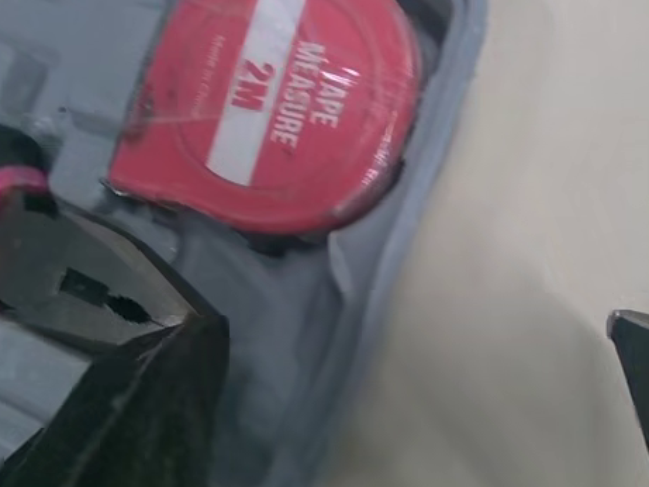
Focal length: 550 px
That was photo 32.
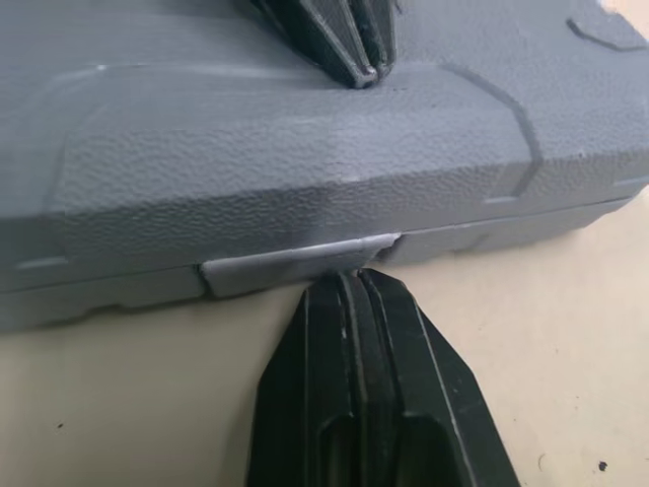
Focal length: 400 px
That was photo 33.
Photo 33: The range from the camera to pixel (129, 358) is 8.6 cm.
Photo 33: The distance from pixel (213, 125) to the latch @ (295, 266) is 3.0 cm.
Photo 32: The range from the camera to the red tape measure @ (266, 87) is 11.1 cm.
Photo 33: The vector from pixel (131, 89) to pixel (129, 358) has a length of 5.5 cm.
